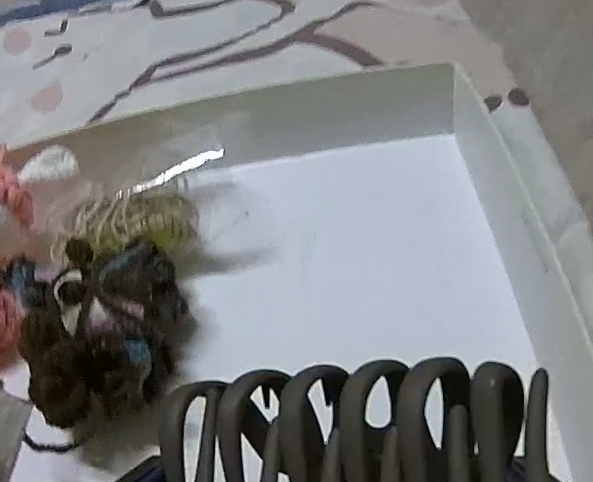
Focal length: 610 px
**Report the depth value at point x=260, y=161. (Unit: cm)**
35.9

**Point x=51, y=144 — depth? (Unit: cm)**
34.3

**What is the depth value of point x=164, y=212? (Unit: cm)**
29.0

